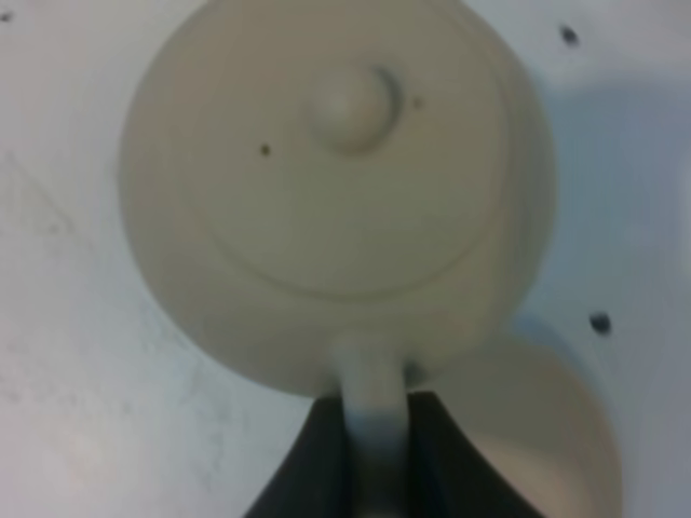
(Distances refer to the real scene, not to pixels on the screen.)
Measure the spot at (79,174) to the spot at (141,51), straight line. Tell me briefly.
About 5.1 centimeters.
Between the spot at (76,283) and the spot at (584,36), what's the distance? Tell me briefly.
About 21.4 centimeters.
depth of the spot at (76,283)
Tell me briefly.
Estimated at 23.9 centimeters.
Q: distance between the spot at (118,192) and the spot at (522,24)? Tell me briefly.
About 16.6 centimeters.
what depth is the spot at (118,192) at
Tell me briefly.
Estimated at 24.2 centimeters.
